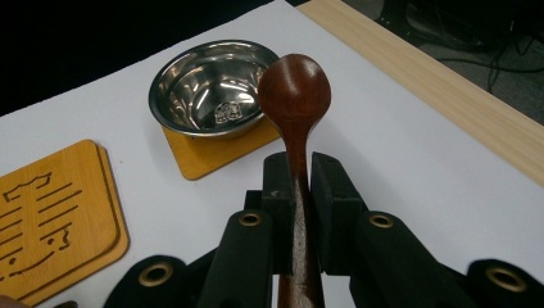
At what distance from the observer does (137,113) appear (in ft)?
1.10

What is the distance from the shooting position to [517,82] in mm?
1224

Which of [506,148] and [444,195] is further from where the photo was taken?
[506,148]

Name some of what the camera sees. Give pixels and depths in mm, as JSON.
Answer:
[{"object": "wooden spoon", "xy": [295, 116], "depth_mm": 126}, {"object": "steel bowl", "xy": [209, 87], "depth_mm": 320}]

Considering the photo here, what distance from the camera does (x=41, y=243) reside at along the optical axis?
24.2 cm

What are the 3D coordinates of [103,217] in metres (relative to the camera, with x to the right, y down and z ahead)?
(-0.153, 0.058, 0.251)

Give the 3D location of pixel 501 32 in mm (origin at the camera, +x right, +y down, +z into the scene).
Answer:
(1062, -562, 1284)

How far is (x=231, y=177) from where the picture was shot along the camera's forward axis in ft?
0.89

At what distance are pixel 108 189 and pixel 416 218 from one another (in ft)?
0.93

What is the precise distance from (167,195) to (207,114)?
0.332 ft

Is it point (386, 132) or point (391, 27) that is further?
point (391, 27)

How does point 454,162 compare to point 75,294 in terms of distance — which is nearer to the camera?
point 75,294

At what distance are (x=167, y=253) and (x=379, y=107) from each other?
255 millimetres

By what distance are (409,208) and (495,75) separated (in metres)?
1.43

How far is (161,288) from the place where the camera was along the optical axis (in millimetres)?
53

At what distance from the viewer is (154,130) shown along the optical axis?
31.7 centimetres

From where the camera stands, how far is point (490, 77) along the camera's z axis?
4.121ft

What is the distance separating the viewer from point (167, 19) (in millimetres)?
451
